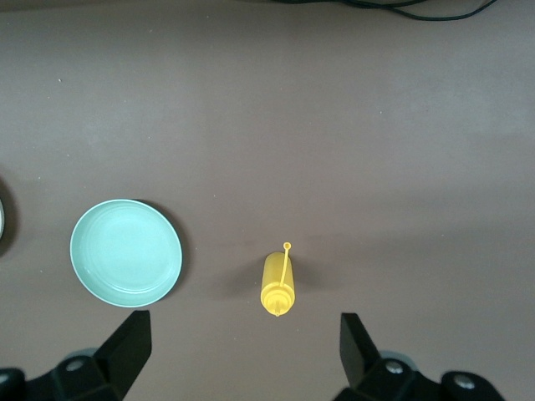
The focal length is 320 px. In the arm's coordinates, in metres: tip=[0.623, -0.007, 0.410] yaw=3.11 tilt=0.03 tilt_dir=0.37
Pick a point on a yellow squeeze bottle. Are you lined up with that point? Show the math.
Yellow squeeze bottle: pixel (277, 296)
Going straight down, the gripper lands at: (268, 205)
Offset right in the image: about 0.015 m
Offset up in the image: about -0.104 m
Image right, in the arm's axes = (cos(yaw), sin(yaw)) = (cos(3.11), sin(3.11)) = (-1.000, 0.032)
Image up, in the arm's axes = (-sin(yaw), cos(yaw)) = (-0.032, -1.000)
Move = offset right * image right + offset up * image up = 0.015 * (-1.000, 0.032) + (-0.104) * (-0.032, -1.000) = (-0.012, 0.104) m
Goal = tip + move = (0.623, -0.007) + (-0.012, 0.104) = (0.611, 0.097) m
Length of the move = sqrt((-0.012)^2 + 0.104^2) = 0.105 m
Lined up (within 0.02 m)? 0.105 >= 0.02, so no
